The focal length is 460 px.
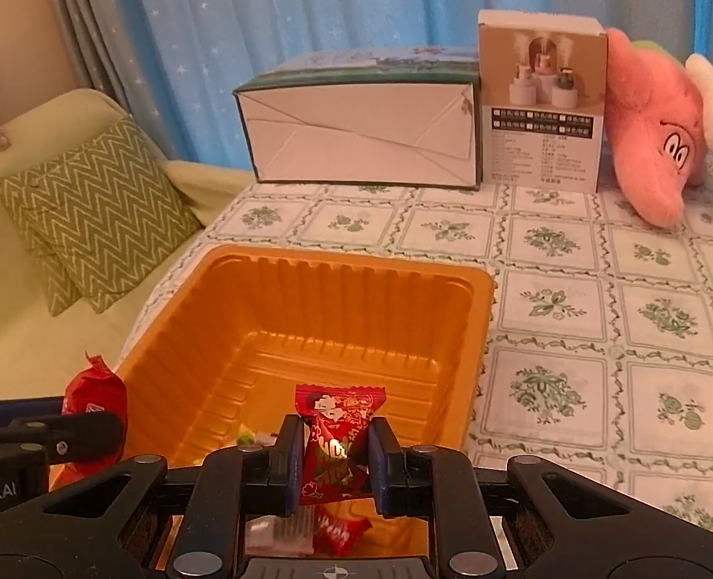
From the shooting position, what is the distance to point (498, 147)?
48.4 cm

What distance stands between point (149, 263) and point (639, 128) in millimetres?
1051

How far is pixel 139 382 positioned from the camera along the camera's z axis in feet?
0.911

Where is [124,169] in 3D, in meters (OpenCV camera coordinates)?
(-0.572, -0.307, 1.042)

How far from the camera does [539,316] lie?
347 mm

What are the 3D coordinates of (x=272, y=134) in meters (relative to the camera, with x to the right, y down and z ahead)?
(-0.098, -0.185, 0.531)

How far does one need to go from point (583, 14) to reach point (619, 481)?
26.21 inches

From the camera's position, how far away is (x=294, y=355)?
0.354m

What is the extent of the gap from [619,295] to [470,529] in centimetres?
35.2

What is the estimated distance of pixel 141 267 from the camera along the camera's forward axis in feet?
3.472

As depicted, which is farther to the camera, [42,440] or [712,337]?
[712,337]

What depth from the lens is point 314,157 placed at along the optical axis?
0.537 metres

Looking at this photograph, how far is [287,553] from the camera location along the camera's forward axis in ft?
0.690

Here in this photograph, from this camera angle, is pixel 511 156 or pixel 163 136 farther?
pixel 163 136

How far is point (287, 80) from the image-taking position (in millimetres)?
501

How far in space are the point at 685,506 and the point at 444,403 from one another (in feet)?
0.564

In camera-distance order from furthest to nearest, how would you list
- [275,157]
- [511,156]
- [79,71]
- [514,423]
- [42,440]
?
[79,71], [275,157], [511,156], [514,423], [42,440]

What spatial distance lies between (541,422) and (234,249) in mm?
257

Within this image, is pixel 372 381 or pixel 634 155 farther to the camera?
pixel 634 155

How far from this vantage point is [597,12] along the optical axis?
1.819 ft

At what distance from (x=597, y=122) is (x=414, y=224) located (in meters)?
0.229

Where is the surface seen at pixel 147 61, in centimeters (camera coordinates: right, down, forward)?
(-57.9, -65.7, 112.3)

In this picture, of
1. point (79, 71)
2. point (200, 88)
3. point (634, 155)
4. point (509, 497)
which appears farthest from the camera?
point (79, 71)
